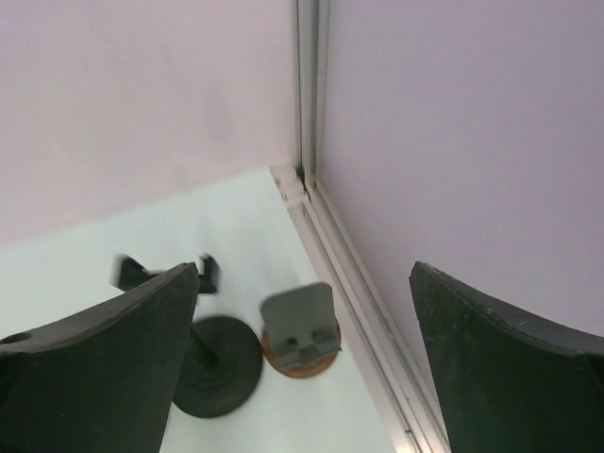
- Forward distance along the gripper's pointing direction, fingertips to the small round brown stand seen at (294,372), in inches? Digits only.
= 2.1
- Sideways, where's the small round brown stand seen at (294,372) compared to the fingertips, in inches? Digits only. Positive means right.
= -0.5
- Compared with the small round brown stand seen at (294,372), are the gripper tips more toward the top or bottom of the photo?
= top
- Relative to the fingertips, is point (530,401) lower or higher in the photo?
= lower
